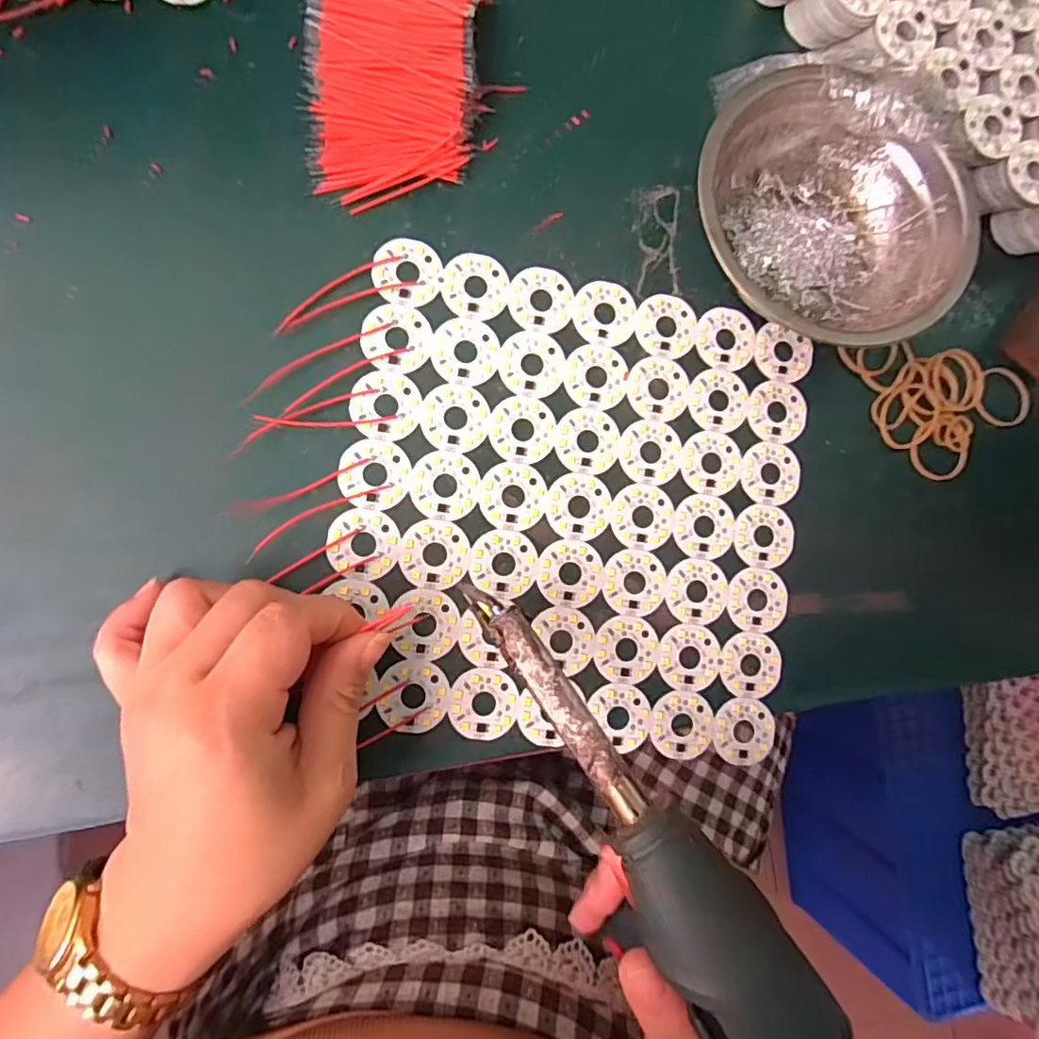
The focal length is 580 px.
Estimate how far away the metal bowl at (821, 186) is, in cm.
27.0
